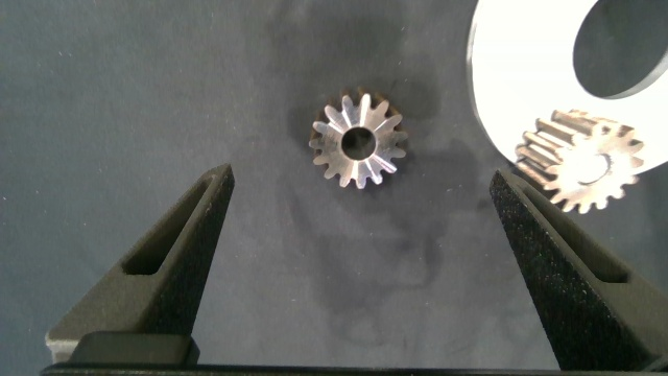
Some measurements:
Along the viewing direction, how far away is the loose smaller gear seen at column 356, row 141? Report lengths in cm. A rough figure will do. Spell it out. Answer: Fifteen centimetres.
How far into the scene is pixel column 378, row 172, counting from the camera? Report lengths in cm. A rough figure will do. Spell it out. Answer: Sixteen centimetres.
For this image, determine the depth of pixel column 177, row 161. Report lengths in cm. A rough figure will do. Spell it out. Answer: Eighteen centimetres.
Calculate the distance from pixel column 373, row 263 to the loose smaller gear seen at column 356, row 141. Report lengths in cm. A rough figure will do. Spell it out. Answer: Nine centimetres.
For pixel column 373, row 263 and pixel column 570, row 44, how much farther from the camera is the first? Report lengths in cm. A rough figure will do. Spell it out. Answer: Six centimetres.
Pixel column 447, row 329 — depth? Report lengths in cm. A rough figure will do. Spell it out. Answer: Twenty-three centimetres.
